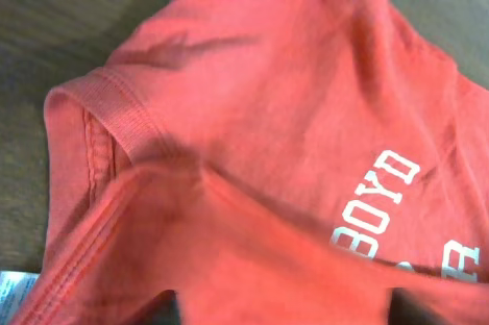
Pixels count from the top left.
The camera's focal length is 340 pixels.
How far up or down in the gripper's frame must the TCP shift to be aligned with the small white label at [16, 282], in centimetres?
2.3cm down
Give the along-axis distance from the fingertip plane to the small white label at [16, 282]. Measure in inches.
1.4in
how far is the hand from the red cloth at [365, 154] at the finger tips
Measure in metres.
0.168m
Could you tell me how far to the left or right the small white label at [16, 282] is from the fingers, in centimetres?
11.0cm left
